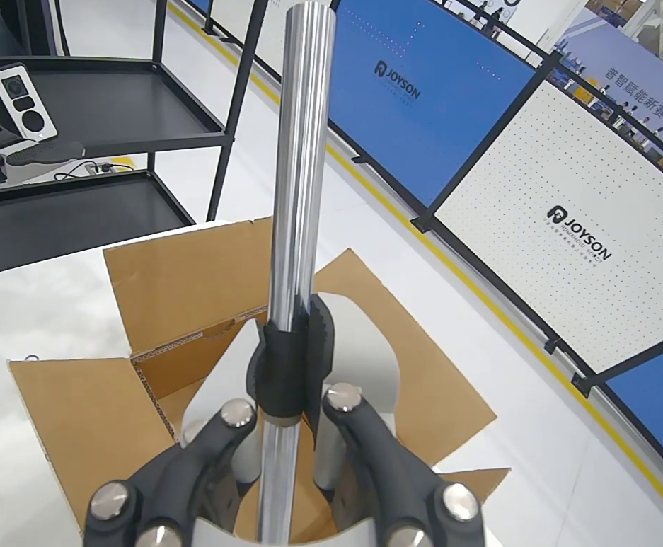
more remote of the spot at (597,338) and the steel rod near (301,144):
The spot at (597,338).
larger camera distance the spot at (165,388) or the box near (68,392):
The spot at (165,388).
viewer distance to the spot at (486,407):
0.4 m.
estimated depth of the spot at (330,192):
2.2 m.
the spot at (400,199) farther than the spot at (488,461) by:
1.1 m.
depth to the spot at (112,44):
2.2 m.
